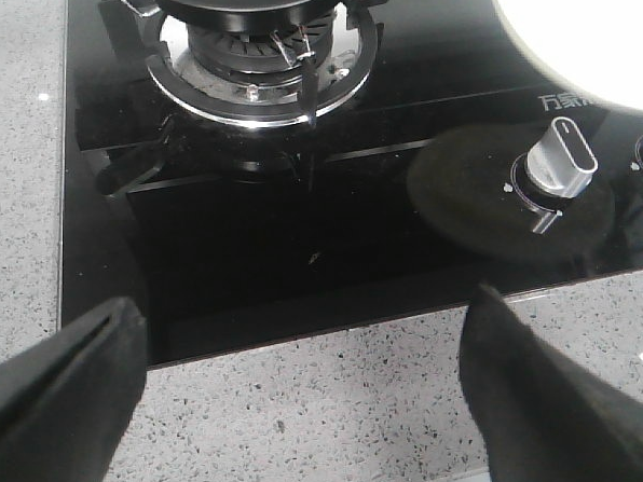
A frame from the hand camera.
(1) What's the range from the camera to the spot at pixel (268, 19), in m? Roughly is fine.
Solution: Approximately 0.31m
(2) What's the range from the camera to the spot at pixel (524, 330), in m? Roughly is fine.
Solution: Approximately 0.09m
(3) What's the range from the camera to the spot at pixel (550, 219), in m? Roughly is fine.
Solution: Approximately 0.34m
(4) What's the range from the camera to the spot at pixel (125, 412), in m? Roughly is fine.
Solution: Approximately 0.10m
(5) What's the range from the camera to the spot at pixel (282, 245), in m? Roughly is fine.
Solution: Approximately 0.32m
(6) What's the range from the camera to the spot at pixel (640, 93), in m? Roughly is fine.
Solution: Approximately 0.26m
